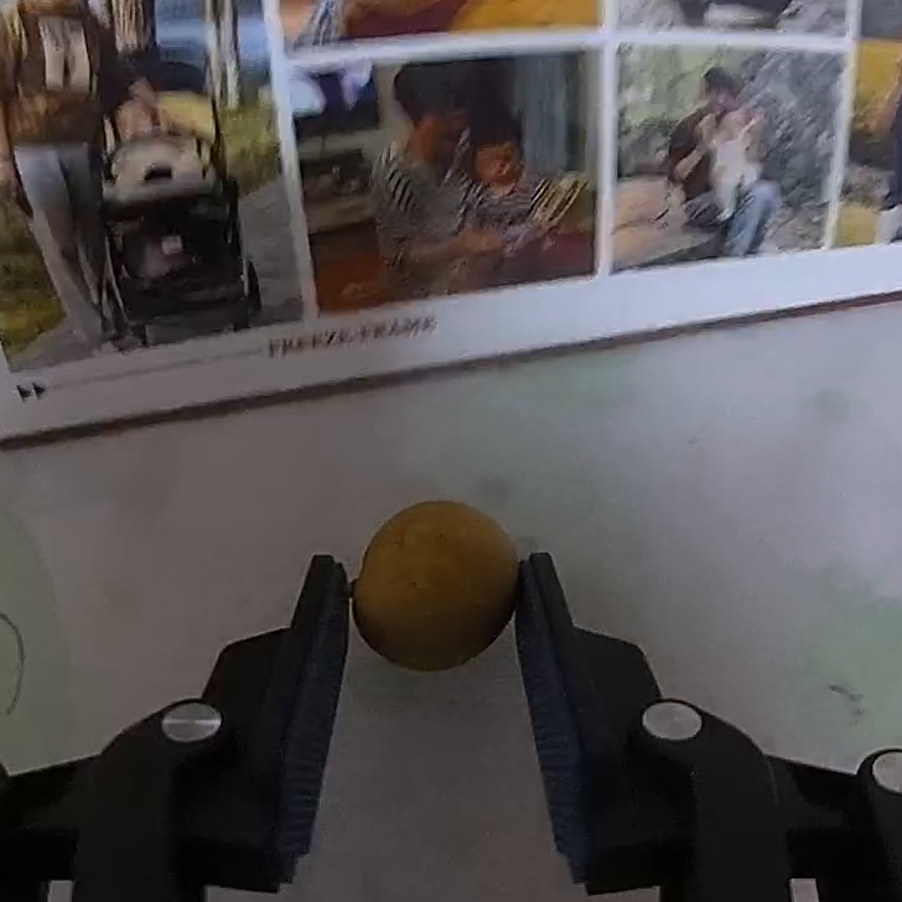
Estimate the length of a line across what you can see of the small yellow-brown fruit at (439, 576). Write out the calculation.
True span ≈ 2.8 cm
Edge pixels: (412, 669), (460, 505)
Span in the image = √((460 − 412)² + (669 − 505)²) = 171 px
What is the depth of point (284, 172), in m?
0.140
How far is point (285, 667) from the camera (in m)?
0.090
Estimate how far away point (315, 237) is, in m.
0.148
